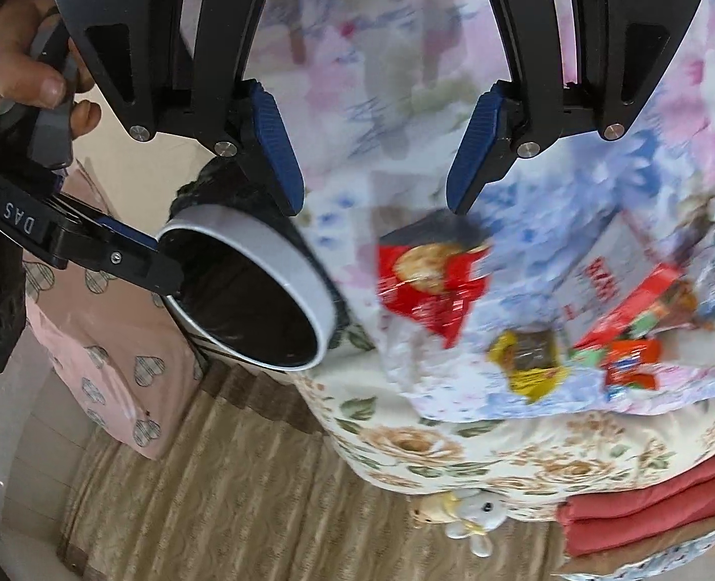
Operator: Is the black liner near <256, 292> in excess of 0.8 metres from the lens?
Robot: No.
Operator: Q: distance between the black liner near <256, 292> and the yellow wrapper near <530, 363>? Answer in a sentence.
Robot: Taking depth into account, the black liner near <256, 292> and the yellow wrapper near <530, 363> are 0.328 metres apart.
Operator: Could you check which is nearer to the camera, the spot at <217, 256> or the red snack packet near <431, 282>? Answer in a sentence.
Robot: Of the two, the spot at <217, 256> and the red snack packet near <431, 282>, the one nearest the camera is the red snack packet near <431, 282>.
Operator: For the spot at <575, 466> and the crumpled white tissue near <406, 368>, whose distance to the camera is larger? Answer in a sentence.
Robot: Depth comparison of the spot at <575, 466> and the crumpled white tissue near <406, 368>: the farther is the spot at <575, 466>.
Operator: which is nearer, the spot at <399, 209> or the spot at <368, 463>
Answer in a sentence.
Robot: In the comparison between the spot at <399, 209> and the spot at <368, 463>, the closer to the camera is the spot at <399, 209>.
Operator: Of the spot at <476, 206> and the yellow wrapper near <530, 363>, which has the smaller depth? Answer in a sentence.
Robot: Looking at the spot at <476, 206> and the yellow wrapper near <530, 363>, what sits nearer the lens is the spot at <476, 206>.
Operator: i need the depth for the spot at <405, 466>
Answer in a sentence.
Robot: The range from the camera to the spot at <405, 466> is 0.553 metres.
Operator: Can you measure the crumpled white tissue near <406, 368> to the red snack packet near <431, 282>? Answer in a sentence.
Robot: The crumpled white tissue near <406, 368> and the red snack packet near <431, 282> sit about 0.085 metres from each other.
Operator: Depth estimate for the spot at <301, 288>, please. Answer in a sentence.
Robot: From where the picture was taken, the spot at <301, 288> is about 0.229 metres away.
